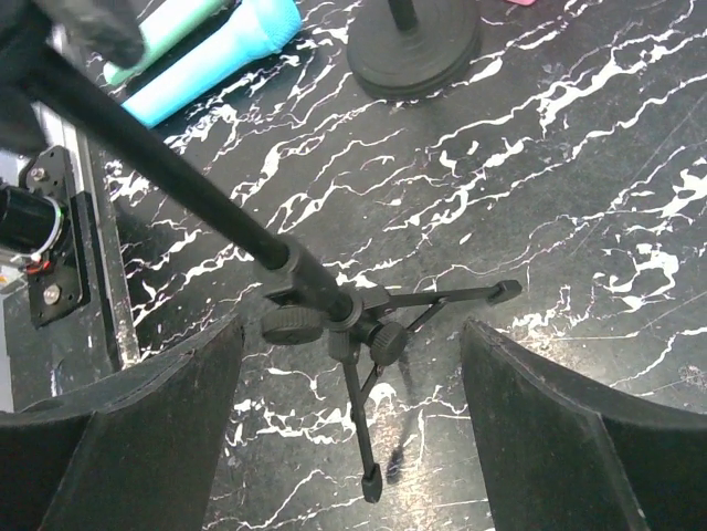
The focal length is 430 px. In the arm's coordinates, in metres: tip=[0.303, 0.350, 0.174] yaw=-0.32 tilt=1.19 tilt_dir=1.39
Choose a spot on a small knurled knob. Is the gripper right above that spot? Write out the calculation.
Small knurled knob: at (391, 337)
Where the gripper would land: (404, 352)
Gap right in the image ~ -0.004 m
Gap up in the image ~ 0.006 m
Image right, in the arm's axes = (cos(yaw), sin(yaw)) = (cos(-0.32), sin(-0.32)) = (0.949, -0.315)
Image up, in the arm's axes = (-sin(yaw), cos(yaw)) = (0.315, 0.949)
Move = gap right * image right + gap up * image up = -0.004 * (0.949, -0.315) + 0.006 * (0.315, 0.949) = (-0.002, 0.007) m
Target = tip + move = (0.303, 0.350) + (-0.002, 0.007) = (0.301, 0.357) m
Length of the move = sqrt((-0.002)**2 + 0.007**2) = 0.007 m
Lined up (within 0.02 m)? 0.007 < 0.02, so yes
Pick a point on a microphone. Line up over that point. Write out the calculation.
Microphone: at (261, 27)
Where the gripper would land: (404, 352)
Gap right in the image ~ -0.121 m
Gap up in the image ~ 0.280 m
Image right, in the arm's axes = (cos(yaw), sin(yaw)) = (cos(-0.32), sin(-0.32)) = (0.949, -0.315)
Image up, in the arm's axes = (-sin(yaw), cos(yaw)) = (0.315, 0.949)
Move = gap right * image right + gap up * image up = -0.121 * (0.949, -0.315) + 0.280 * (0.315, 0.949) = (-0.027, 0.304) m
Target = tip + move = (0.303, 0.350) + (-0.027, 0.304) = (0.276, 0.654) m
Length of the move = sqrt((-0.027)**2 + 0.304**2) = 0.305 m
Lined up already (within 0.02 m)? 0.305 >= 0.02, so no
